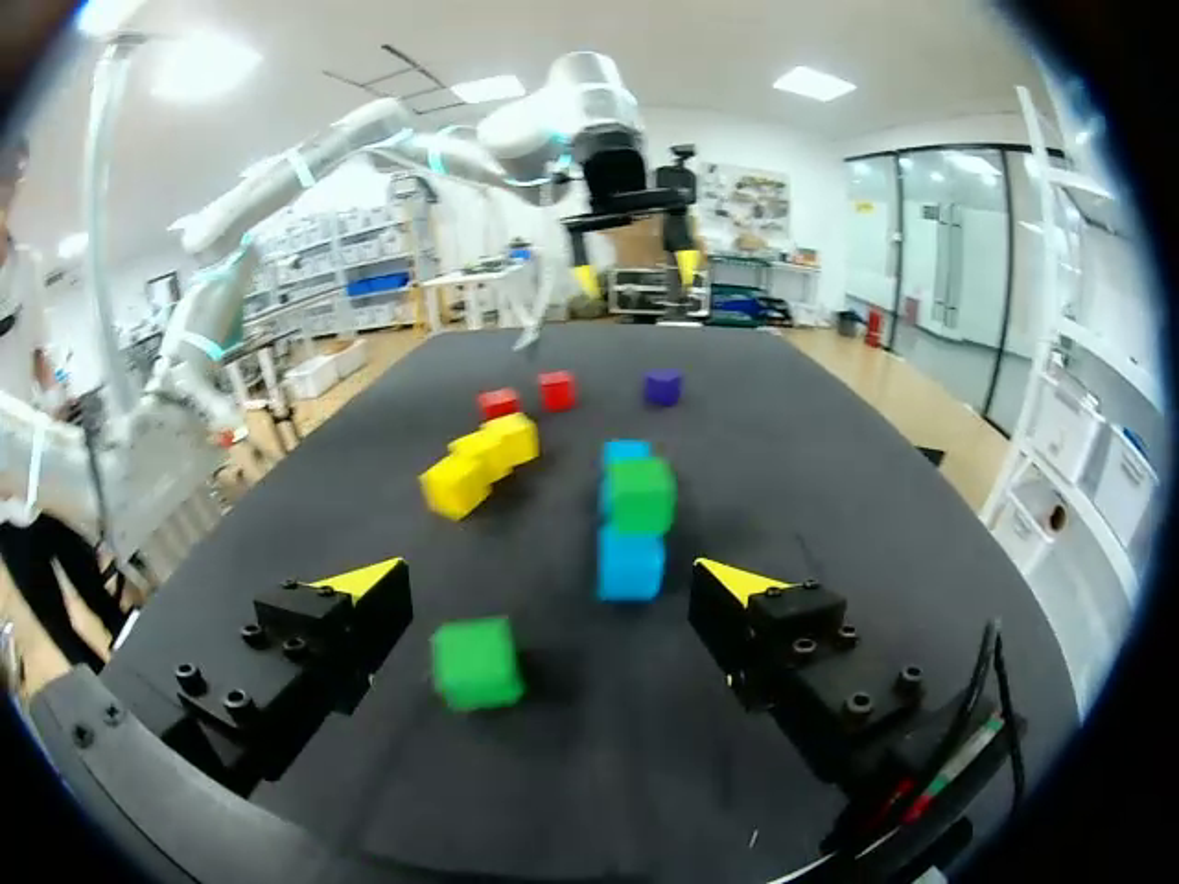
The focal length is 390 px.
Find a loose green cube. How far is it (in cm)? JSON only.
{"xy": [478, 662], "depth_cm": 13.3}
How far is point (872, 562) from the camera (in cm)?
18.4
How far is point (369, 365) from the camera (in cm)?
312.3
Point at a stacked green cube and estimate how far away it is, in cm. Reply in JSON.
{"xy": [640, 494], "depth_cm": 18.4}
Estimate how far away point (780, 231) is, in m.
3.652
